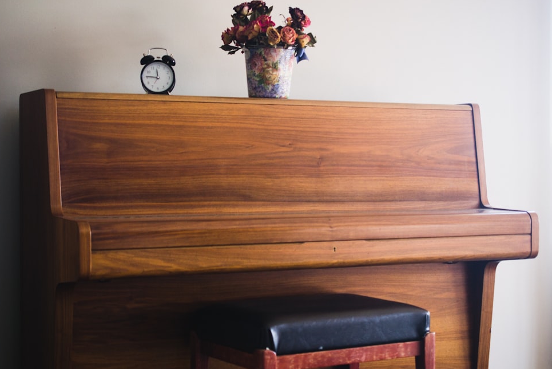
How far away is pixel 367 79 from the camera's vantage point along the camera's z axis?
2566 mm

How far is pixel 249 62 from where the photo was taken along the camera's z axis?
2.05 meters

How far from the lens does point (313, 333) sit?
1.63 meters

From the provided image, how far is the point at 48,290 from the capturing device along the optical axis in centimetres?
178

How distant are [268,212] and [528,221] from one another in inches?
31.0

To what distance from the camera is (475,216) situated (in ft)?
6.34

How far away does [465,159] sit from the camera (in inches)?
87.6

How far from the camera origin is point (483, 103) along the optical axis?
2.73 meters

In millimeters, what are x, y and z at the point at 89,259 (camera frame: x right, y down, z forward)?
(-430, 172, 1526)

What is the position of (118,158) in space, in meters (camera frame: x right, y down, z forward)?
(-0.43, -0.07, 1.81)

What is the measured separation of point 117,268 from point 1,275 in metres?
0.75

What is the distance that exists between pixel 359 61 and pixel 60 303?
145 cm

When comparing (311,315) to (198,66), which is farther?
(198,66)

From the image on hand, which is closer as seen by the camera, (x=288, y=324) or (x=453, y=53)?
(x=288, y=324)

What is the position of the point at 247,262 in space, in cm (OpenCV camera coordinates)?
(-7, 20, 168)

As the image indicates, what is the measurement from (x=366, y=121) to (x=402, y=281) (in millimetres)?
564

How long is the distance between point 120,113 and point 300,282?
772 millimetres

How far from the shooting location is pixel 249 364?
1613 millimetres

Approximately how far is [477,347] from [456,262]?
0.33 meters

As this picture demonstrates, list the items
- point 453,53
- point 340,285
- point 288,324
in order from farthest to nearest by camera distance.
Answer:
point 453,53
point 340,285
point 288,324

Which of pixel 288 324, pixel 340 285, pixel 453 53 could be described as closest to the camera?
pixel 288 324

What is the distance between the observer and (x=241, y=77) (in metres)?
2.38

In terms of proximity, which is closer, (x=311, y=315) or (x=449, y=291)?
(x=311, y=315)
